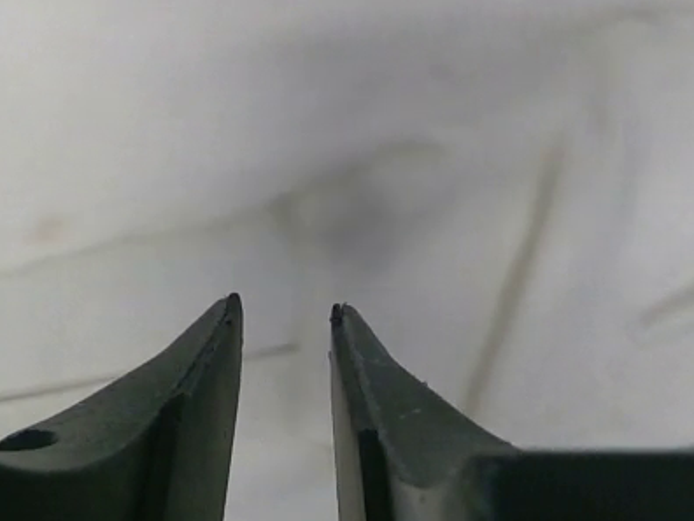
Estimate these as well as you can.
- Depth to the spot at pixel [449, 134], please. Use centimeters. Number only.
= 23.2
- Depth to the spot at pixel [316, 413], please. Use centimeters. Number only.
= 24.4
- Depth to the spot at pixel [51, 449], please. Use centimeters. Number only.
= 6.9
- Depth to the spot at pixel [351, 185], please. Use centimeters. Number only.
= 22.6
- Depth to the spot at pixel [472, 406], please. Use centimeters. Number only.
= 26.5
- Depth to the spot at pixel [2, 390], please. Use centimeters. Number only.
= 20.7
